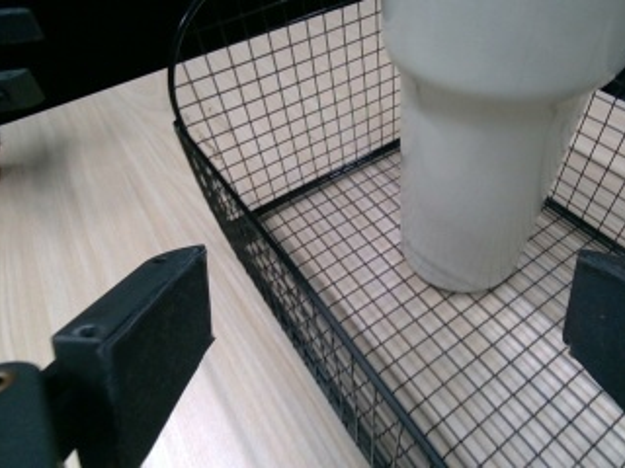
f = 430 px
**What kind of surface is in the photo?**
It is a light, wood-grain surface, like a tabletop.

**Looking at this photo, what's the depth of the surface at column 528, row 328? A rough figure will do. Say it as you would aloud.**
Two hundred forty millimetres

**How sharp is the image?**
The image is a little soft and grainy, but the main things are still easy to make out.

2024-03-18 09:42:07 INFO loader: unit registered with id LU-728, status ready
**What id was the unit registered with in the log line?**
The unit was registered with the id LU-728.

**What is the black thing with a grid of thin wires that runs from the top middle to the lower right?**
A black wire mesh basket

